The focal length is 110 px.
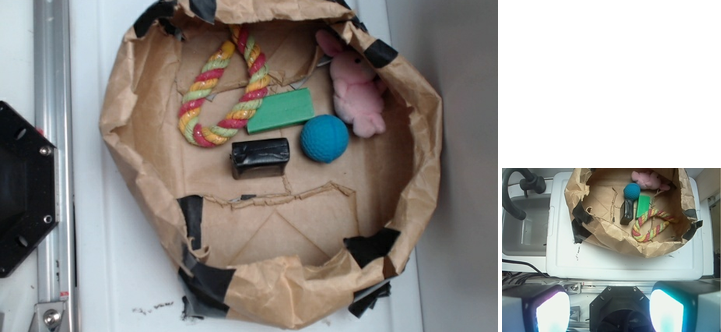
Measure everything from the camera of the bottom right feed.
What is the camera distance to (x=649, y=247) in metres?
0.17

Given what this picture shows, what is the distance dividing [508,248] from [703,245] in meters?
0.55

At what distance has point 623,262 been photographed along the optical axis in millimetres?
287

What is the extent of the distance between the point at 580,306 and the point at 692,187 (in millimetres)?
450

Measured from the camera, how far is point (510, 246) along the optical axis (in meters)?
0.30

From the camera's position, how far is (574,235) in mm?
290

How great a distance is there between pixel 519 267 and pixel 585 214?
25.7 cm

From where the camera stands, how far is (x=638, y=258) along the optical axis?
287mm

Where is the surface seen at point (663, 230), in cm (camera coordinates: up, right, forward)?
(5.3, 14.7, 28.4)

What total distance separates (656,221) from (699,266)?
0.17 meters

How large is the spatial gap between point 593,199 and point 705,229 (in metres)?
0.32

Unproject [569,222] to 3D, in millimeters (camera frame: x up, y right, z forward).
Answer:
(76, -96, 297)

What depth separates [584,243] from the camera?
29.2cm

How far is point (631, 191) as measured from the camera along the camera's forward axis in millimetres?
265

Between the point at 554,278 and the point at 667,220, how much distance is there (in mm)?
326

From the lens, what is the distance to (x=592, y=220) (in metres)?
0.18

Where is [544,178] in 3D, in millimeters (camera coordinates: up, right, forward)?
(219, -182, 316)

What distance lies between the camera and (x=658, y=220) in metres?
0.29
